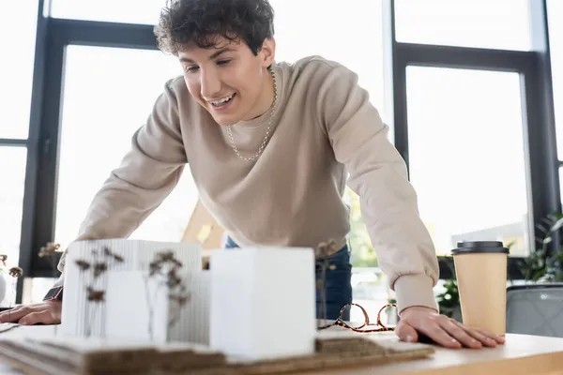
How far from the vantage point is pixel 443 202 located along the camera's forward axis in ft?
9.87

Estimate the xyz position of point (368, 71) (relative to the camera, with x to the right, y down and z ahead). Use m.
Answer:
(0.48, -0.64, 3.05)

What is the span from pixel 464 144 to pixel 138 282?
9.18 ft

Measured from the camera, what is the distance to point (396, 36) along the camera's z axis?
303cm

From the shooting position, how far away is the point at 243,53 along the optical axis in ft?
3.86

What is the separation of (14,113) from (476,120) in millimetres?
2444

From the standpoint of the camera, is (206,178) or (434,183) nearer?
(206,178)

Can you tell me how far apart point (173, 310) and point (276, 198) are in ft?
2.72

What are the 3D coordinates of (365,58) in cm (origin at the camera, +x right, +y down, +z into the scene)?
(47, -72, 305)

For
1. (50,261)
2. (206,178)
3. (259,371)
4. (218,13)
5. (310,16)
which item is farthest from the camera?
(310,16)

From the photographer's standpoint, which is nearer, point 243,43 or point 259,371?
point 259,371

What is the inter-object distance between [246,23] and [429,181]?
2052mm

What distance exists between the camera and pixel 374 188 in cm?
108

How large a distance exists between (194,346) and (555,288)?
1.35m

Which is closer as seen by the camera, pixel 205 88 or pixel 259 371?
pixel 259 371

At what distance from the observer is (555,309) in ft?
4.95

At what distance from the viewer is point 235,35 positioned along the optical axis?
1.15 metres

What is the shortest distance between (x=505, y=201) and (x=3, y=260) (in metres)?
2.61

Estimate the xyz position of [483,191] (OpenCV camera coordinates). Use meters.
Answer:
(1.13, 0.02, 3.07)

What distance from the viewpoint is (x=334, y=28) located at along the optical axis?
9.84ft

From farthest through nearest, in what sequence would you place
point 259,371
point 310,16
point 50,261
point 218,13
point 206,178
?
point 310,16 → point 50,261 → point 206,178 → point 218,13 → point 259,371

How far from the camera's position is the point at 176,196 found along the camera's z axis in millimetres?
2668

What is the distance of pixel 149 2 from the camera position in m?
2.87
